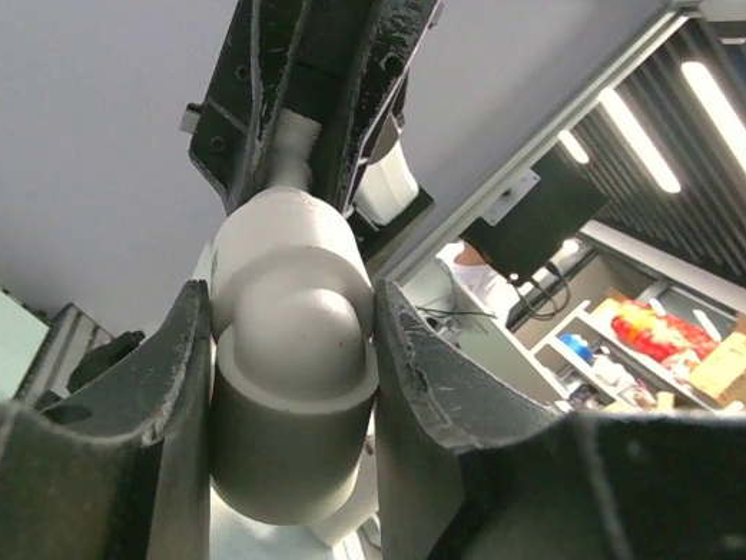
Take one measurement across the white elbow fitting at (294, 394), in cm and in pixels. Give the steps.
Actual size ≈ 7.5 cm
Opposite edges: (294, 189), (294, 523)
Size in the image = 523 - 189 = 334 px
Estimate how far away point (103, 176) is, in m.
0.806
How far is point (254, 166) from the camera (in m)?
0.191
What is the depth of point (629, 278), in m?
4.759
